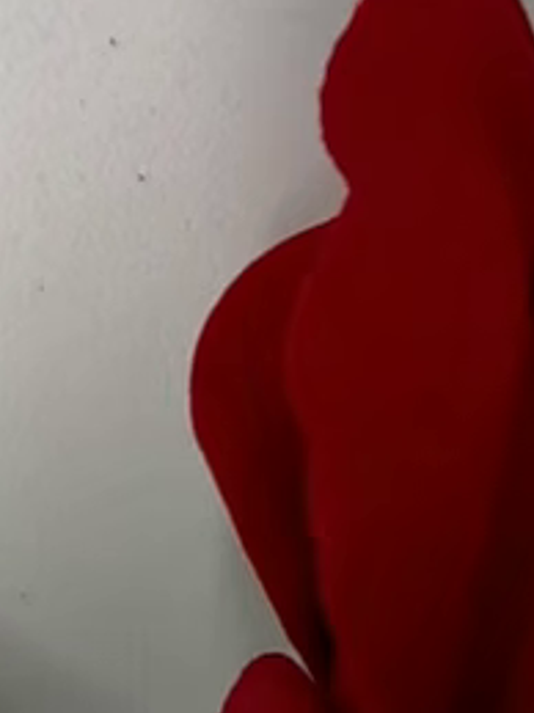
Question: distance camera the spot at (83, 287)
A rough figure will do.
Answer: Relative to the camera, the spot at (83, 287) sits at a depth of 9 cm.

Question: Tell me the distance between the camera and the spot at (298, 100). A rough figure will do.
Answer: Measured from the camera, the spot at (298, 100) is 9 cm away.

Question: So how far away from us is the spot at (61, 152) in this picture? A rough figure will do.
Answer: The spot at (61, 152) sits 9 cm from the camera.

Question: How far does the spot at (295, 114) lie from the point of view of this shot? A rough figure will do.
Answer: The z-distance from the camera to the spot at (295, 114) is 9 cm.

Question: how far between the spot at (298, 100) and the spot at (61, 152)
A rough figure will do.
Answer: The spot at (298, 100) and the spot at (61, 152) sit about 2 cm from each other.

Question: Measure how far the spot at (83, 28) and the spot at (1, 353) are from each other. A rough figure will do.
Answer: Straight-line distance, the spot at (83, 28) to the spot at (1, 353): 3 cm.

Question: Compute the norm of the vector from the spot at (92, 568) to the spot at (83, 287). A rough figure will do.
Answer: The straight-line distance between the spot at (92, 568) and the spot at (83, 287) is 3 cm.

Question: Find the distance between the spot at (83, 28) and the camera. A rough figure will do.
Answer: Measured from the camera, the spot at (83, 28) is 9 cm away.

